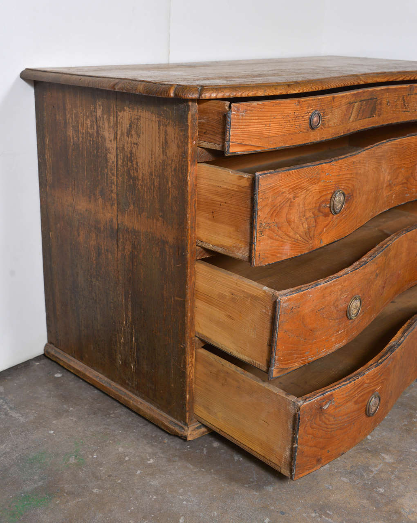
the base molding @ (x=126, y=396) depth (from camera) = 1980 millimetres.
